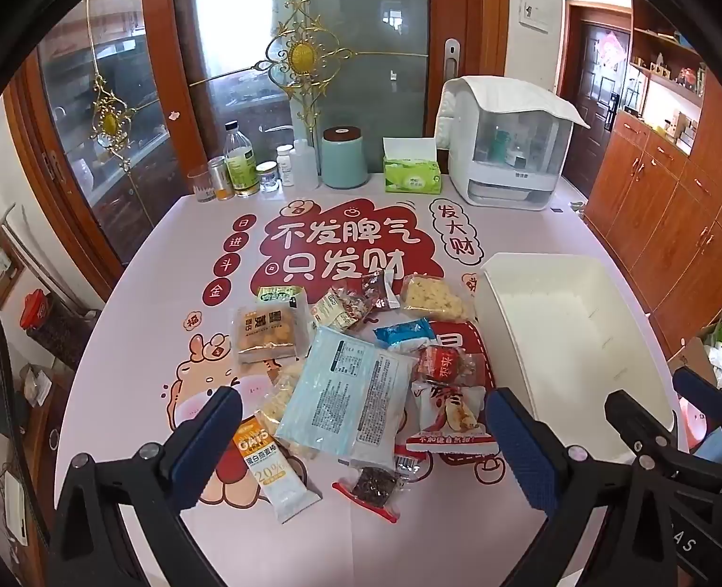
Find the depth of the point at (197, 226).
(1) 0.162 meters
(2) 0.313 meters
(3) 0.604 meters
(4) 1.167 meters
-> 3
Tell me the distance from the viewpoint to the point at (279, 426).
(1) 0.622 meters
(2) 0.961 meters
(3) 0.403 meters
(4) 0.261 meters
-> 4
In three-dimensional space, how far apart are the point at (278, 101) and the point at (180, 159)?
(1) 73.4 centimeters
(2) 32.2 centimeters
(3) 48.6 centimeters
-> 2
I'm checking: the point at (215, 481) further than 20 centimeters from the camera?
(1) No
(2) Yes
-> 2
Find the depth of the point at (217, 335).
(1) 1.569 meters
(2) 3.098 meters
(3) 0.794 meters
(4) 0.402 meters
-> 4
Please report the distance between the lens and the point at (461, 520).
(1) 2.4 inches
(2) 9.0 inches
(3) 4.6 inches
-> 2
